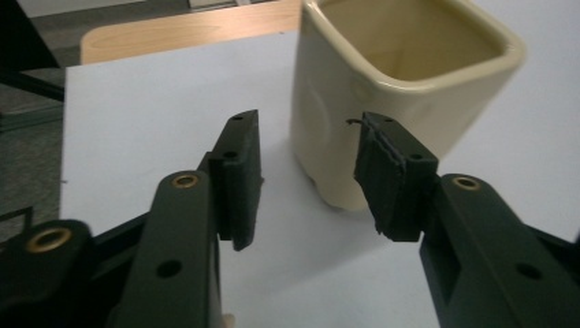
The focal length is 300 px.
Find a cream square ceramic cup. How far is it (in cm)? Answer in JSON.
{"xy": [408, 59], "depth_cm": 18.2}
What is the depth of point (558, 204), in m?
0.208
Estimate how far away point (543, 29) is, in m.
0.336
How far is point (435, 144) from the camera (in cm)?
15.3
